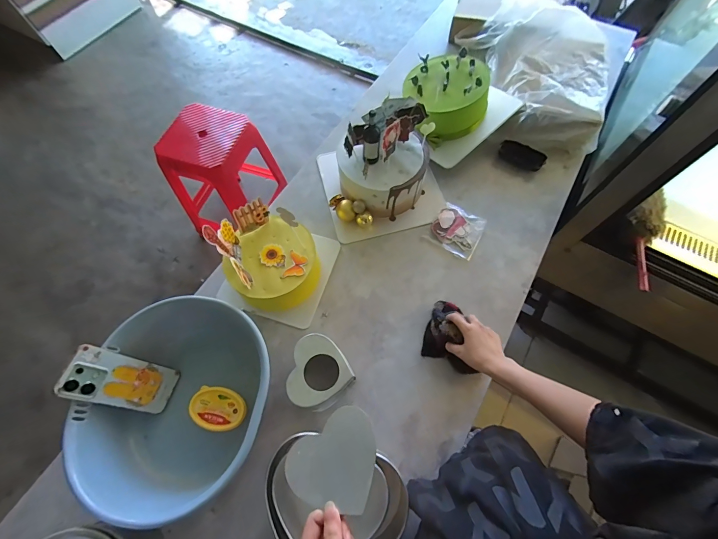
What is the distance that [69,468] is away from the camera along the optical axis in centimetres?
46.2

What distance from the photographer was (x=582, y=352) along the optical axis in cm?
118.2

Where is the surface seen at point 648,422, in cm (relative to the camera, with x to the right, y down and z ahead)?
(26.6, 14.1, 29.7)

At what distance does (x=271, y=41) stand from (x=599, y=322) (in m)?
2.353

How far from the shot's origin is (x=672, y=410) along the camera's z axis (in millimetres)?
1124

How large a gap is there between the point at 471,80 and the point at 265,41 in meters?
1.890

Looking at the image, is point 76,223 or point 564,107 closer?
point 564,107

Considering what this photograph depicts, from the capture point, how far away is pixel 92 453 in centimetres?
49.6

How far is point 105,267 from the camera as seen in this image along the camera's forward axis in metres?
1.474

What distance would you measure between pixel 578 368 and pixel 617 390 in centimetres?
13.1

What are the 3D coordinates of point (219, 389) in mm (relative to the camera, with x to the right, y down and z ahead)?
(-242, 208, 562)

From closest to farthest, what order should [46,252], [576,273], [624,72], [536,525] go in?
[536,525] < [576,273] < [624,72] < [46,252]

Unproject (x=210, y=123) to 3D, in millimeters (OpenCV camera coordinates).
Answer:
(-530, -520, 1150)

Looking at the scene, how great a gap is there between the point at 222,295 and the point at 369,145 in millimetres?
430

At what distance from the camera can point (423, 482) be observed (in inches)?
19.35

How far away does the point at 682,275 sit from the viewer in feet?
2.296

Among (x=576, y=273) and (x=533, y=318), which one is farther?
(x=533, y=318)

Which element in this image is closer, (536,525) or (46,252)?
(536,525)

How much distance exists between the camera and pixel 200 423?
1.754ft

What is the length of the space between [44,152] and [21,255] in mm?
671

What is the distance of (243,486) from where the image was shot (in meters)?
0.533

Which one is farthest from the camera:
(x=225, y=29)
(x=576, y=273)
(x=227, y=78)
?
(x=225, y=29)

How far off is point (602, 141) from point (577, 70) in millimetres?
191
